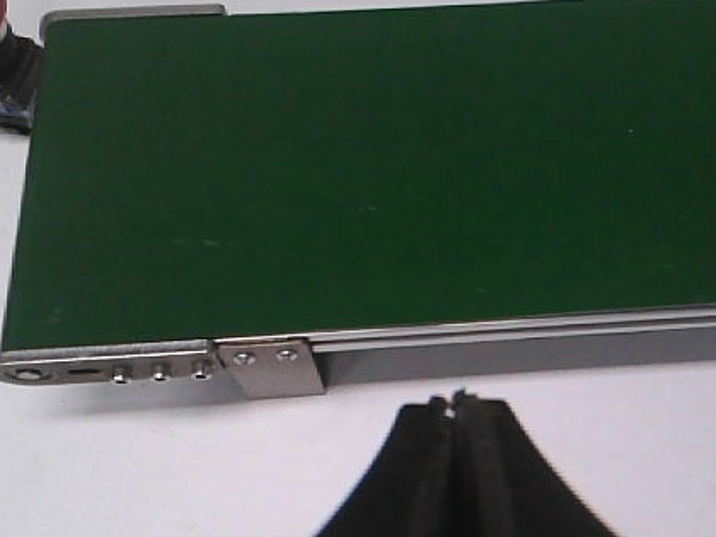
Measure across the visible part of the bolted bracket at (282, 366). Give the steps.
Physical span ~ 3.3 cm
Endpoints: (229, 370), (315, 364)
Apparent span = sqrt((315 - 229)**2 + (370 - 364)**2) = 86 px
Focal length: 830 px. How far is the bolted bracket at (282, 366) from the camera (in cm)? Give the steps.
Distance = focal length * physical span / apparent span = 830 * 3.3 / 86 = 31.8 cm
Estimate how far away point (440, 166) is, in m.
0.339
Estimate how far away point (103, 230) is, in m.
0.323
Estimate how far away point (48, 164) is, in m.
0.334
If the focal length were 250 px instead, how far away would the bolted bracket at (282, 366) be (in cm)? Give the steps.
Distance = focal length * physical span / apparent span = 250 * 3.3 / 86 = 9.6 cm
